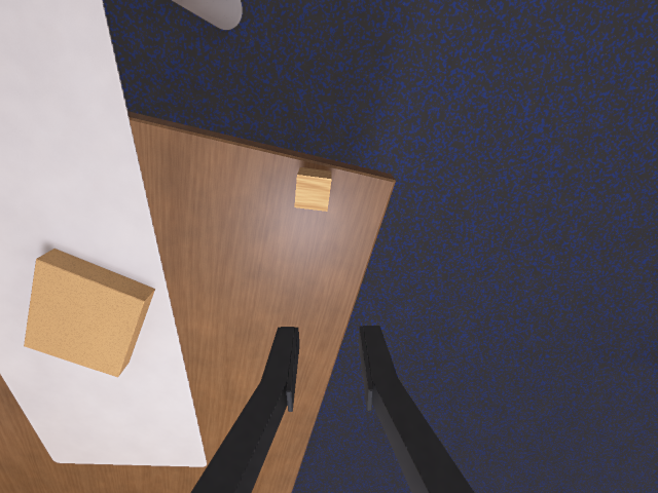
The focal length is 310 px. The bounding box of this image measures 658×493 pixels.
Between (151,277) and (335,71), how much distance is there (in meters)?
0.722

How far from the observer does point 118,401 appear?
16.60 inches

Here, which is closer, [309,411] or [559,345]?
[309,411]

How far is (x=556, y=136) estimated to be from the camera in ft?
2.901

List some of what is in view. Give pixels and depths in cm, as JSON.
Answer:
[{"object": "box", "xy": [84, 312], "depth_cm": 32.3}, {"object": "cube", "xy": [313, 189], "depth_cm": 26.0}]

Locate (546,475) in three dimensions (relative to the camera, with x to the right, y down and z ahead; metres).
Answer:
(1.175, 1.236, 1.661)

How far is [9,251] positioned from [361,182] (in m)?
0.367

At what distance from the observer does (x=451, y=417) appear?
1.446m

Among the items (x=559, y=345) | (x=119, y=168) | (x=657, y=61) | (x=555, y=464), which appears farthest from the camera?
(x=555, y=464)

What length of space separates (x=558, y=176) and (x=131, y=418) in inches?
46.97

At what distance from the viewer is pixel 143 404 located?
0.424 metres

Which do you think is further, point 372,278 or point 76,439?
point 372,278

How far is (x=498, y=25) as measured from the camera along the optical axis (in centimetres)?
76.7

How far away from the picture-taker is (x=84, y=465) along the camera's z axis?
1.617ft

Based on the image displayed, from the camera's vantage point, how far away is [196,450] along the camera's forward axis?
0.472 m

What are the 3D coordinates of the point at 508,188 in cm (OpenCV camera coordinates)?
(55.6, -18.0, 95.3)

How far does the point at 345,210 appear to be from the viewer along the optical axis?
0.299 meters

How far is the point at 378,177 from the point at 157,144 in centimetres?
20.0
